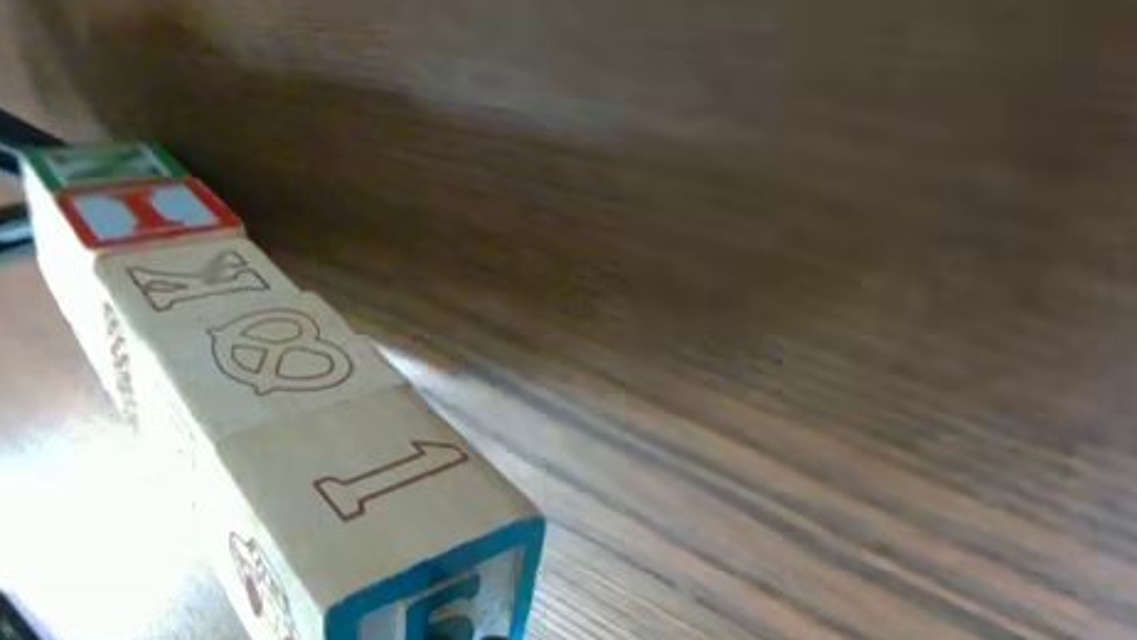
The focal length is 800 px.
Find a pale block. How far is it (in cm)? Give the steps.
Location: (404, 532)
Endpoints: (300, 591), (536, 514)
Span in pixels = √((536 − 300)² + (591 − 514)²) = 248 px
Physical span ≈ 2.9 cm
Depth = focal length × physical span / span in pixels = 800 × 2.9 / 248 = 9.4 cm
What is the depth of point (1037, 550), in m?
0.090
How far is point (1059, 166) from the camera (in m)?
0.076
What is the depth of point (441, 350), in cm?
14.8
